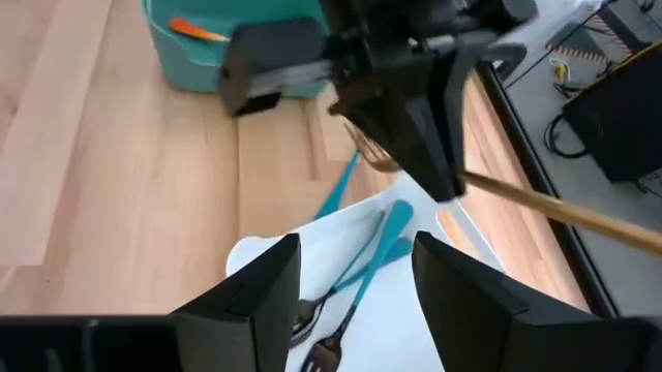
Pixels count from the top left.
With a barrier placed midway between the long handle at (x=403, y=246) and the thin orange-ended utensil at (x=180, y=25), which side of it in the image, right or left, would the arm reach to grab the long handle at (x=403, y=246)?
right
In image coordinates where y increases downward, which object has the smaller y value: the thin orange-ended utensil at (x=180, y=25) or the long handle at (x=403, y=246)?
the thin orange-ended utensil
Would a gripper starting at the right edge of the image have more or less risk of hitting the thin orange-ended utensil at (x=180, y=25) than one at the left edge?
less
Would a rightward sideways sweep of the gripper, in the camera's view, be the direction that could clip the long handle at (x=403, y=246)?
yes
